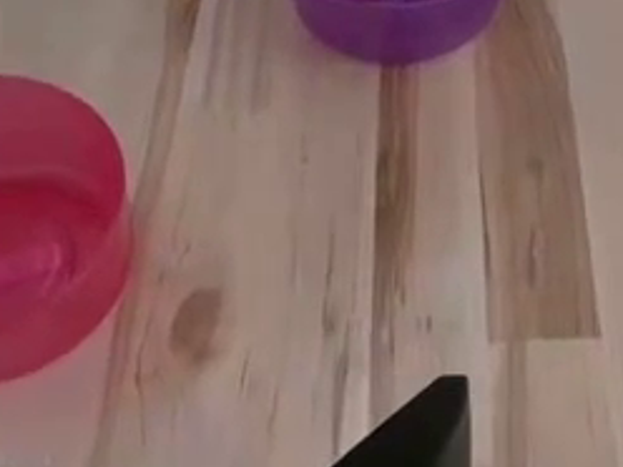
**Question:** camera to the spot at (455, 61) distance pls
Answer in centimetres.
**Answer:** 38.3 centimeters

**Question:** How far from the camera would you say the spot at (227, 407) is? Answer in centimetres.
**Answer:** 30.3 centimeters

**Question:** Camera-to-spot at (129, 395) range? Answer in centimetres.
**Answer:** 31.0 centimeters

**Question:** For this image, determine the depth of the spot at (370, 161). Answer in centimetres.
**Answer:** 35.7 centimeters

